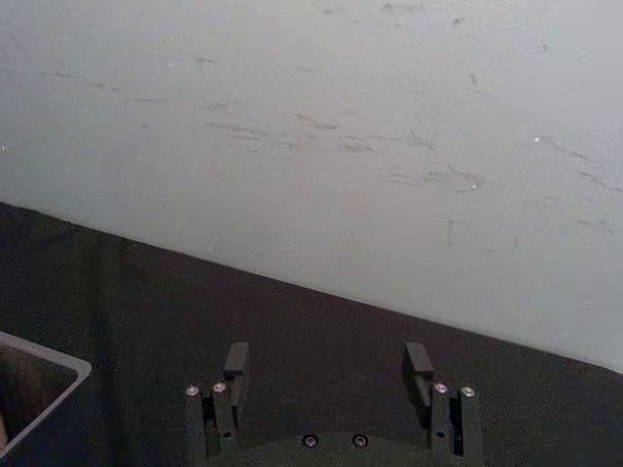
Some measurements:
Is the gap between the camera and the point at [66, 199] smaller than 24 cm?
nope

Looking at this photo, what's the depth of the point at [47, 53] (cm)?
41.1 cm

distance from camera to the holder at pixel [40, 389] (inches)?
6.3 in

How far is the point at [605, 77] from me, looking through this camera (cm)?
29.7 cm

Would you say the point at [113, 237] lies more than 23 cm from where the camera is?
yep

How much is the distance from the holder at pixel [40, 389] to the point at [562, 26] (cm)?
40.2 cm

